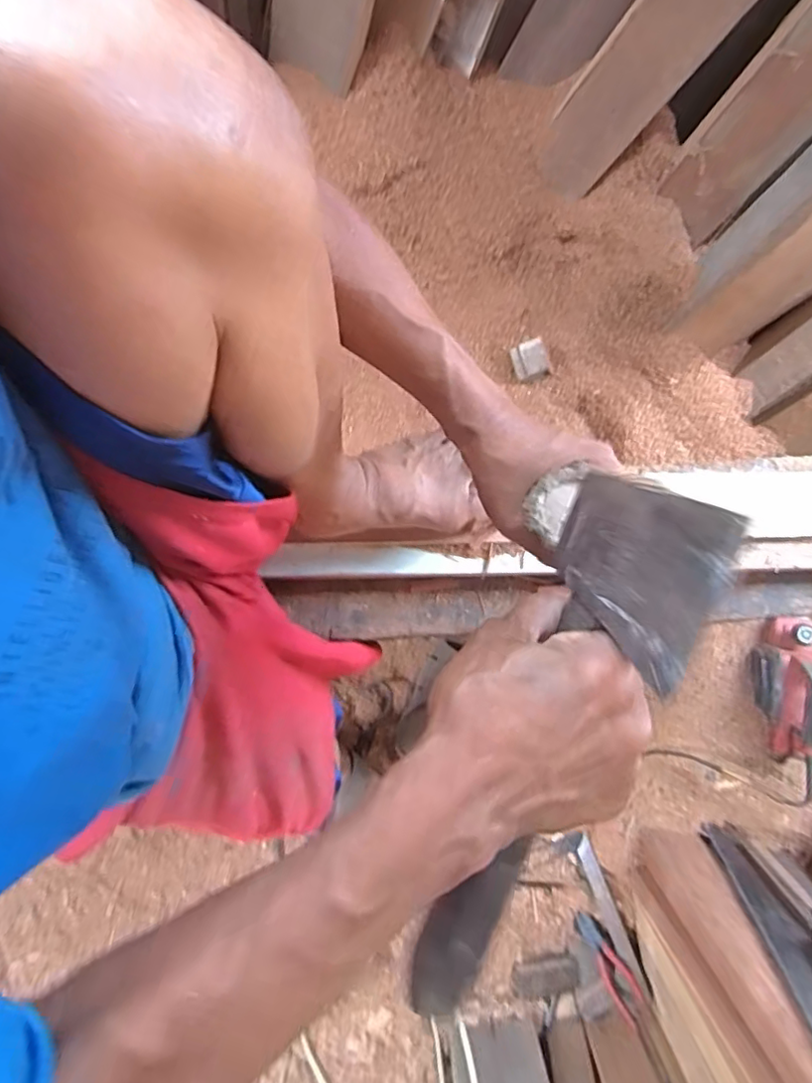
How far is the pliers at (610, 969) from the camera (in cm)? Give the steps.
Edge pixels: (579, 912), (638, 1024)
True span across the view ≈ 22.9 cm
Apparent span = sqrt((638 - 579)^2 + (1024 - 912)^2) = 127 px
Focal length ≈ 580 px
Depth = focal length * true span / apparent span = 580 * 22.9 / 127 = 104.6 cm
